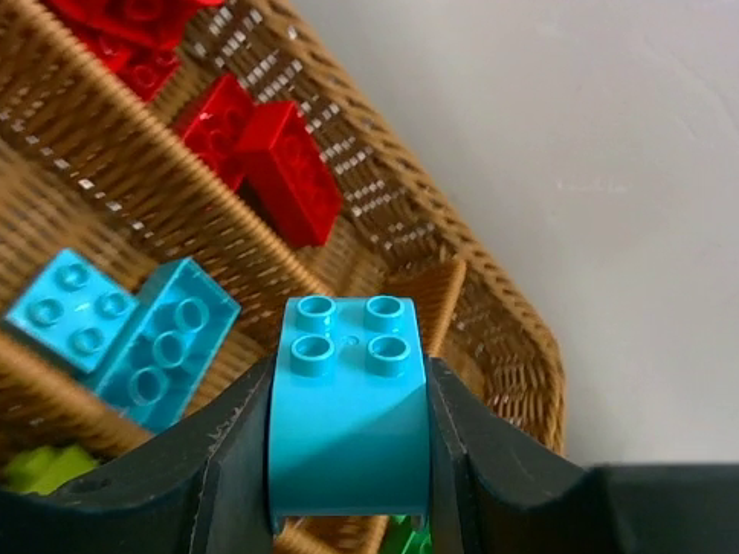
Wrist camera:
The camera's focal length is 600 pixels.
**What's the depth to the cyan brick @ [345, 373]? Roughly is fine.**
About 13 cm from the camera.

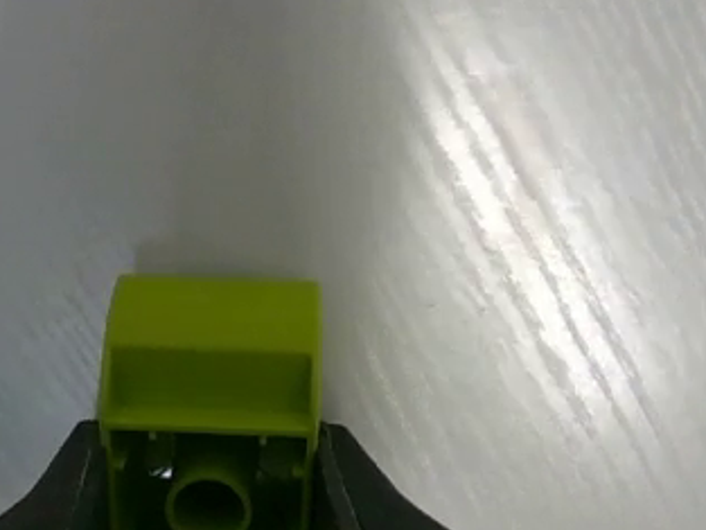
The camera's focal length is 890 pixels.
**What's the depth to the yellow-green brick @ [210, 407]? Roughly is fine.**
About 12 cm from the camera.

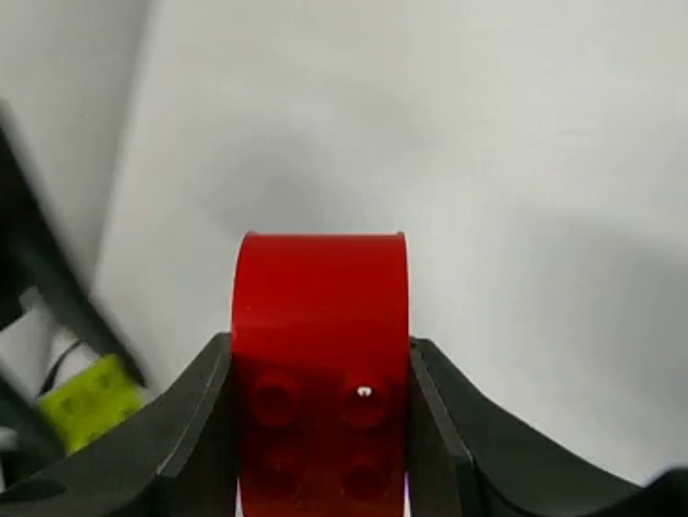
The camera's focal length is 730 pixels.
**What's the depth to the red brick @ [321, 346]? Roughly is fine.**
About 13 cm from the camera.

